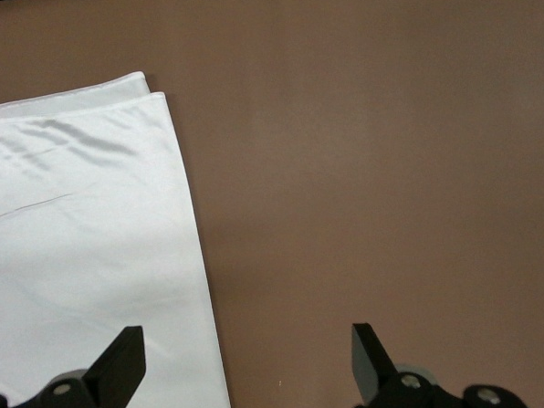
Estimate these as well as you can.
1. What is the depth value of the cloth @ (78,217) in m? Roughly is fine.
0.58 m
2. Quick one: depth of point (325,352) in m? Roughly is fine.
0.63 m
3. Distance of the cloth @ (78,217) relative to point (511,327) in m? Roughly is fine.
0.80 m
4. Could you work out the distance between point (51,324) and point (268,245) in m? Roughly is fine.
0.39 m
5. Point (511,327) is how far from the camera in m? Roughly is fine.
0.65 m
